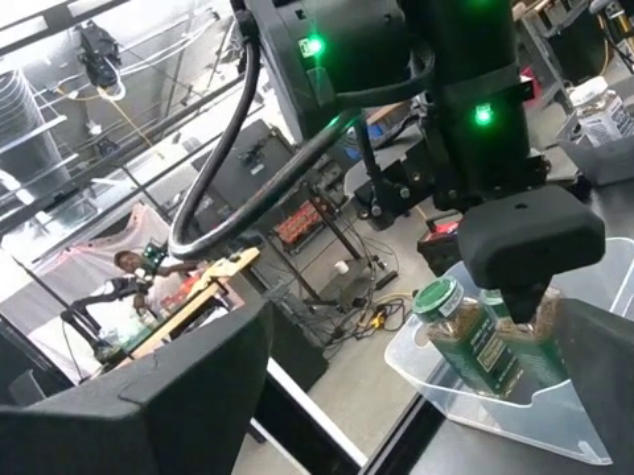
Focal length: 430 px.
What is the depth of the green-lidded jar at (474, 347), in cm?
36.4
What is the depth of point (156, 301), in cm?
283.4
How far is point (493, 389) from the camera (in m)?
0.354
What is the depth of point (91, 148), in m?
4.141
